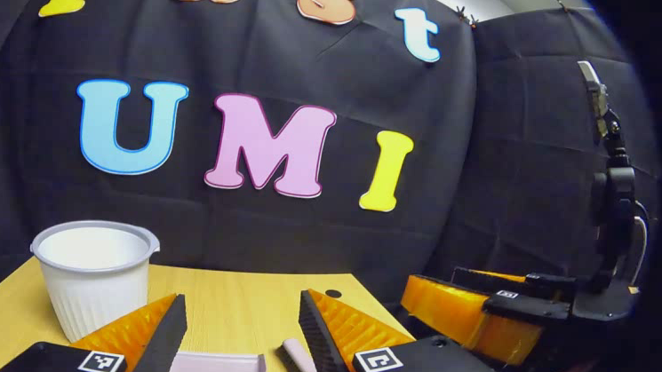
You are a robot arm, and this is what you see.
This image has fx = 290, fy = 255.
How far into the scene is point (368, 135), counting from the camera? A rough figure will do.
72 centimetres
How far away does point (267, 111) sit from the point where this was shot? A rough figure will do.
62 centimetres
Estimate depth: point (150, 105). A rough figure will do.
51 centimetres
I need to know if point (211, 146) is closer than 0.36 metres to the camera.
No
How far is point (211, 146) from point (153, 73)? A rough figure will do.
24 centimetres
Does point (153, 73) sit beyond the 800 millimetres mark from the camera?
No
